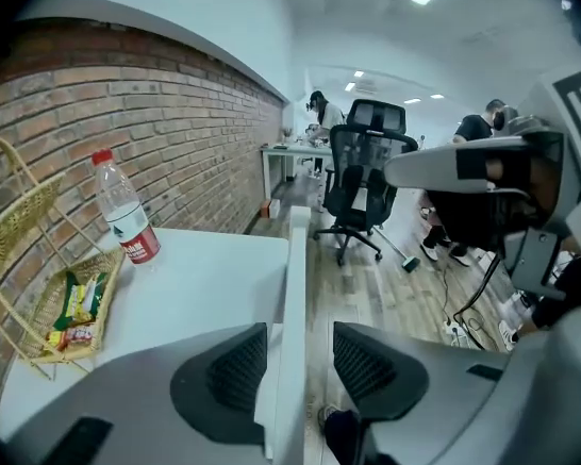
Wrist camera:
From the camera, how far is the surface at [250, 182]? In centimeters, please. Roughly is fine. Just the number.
158

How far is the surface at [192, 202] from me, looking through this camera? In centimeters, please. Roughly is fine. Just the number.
80

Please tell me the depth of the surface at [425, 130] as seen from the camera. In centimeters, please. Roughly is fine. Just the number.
305

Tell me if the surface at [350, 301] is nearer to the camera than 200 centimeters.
yes

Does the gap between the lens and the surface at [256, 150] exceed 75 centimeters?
yes

